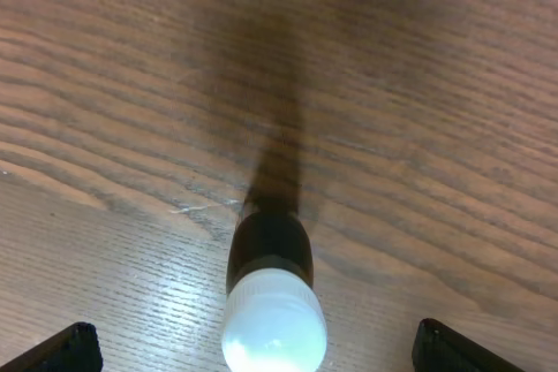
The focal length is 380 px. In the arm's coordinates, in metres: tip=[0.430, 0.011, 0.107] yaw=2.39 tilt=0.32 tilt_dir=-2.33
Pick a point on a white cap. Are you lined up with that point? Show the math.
White cap: at (273, 338)
Going straight down, the gripper lands at: (244, 335)
Offset right in the image ≈ 0.008 m
Offset up in the image ≈ 0.000 m
Image right, in the arm's axes = (cos(yaw), sin(yaw)) = (cos(2.39), sin(2.39)) = (-0.731, 0.683)
Image up, in the arm's axes = (-sin(yaw), cos(yaw)) = (-0.683, -0.731)
Move = offset right * image right + offset up * image up = 0.008 * (-0.731, 0.683) + 0.000 * (-0.683, -0.731) = (-0.006, 0.005) m
Target = tip + move = (0.430, 0.011) + (-0.006, 0.005) = (0.424, 0.016) m
Length of the move = sqrt((-0.006)^2 + 0.005^2) = 0.008 m
Lined up (within 0.02 m)? 0.008 < 0.02, so yes
